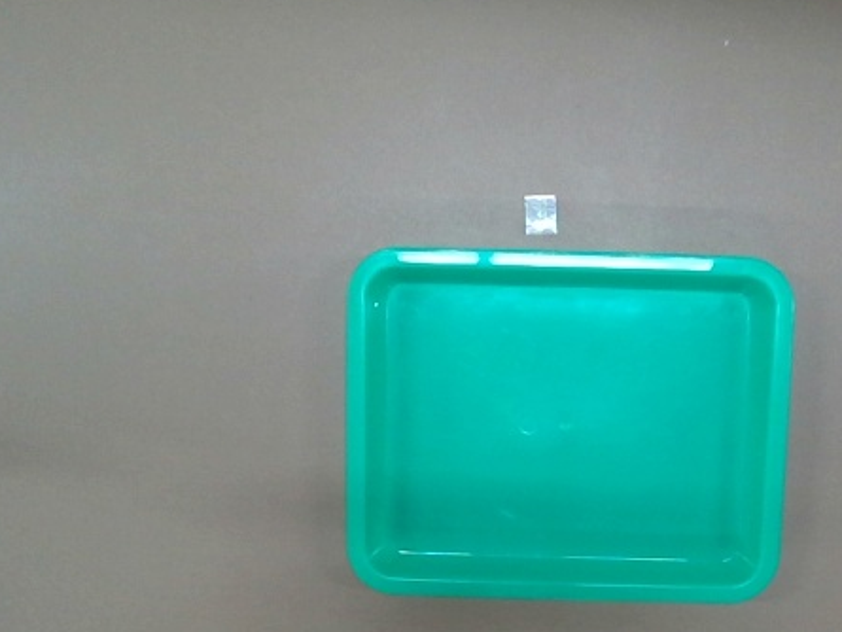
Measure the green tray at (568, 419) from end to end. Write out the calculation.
Real size ≈ 33.1 cm
Endpoints: (348, 420), (785, 430)
Apparent size = √((785 - 348)² + (430 - 420)²) = 437 px
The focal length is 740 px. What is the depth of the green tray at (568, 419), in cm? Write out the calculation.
Depth = focal length × real size / apparent size = 740 × 33.1 / 437 = 56.1 cm
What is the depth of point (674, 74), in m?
0.550
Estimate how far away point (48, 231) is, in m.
0.569
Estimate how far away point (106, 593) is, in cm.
60.6
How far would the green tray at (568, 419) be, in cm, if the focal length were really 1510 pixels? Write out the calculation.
Depth = focal length × real size / apparent size = 1510 × 33.1 / 437 = 114.4 cm
